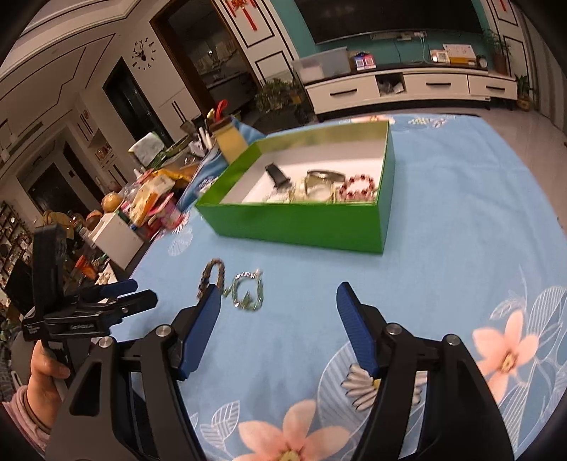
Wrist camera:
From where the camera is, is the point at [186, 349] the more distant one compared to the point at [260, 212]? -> No
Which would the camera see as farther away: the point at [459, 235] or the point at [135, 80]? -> The point at [135, 80]
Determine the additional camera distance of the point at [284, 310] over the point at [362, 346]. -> 14.8 centimetres
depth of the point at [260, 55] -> 162.4 centimetres
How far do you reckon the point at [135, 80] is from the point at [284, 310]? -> 361.1 centimetres
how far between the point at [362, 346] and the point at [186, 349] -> 7.1 centimetres
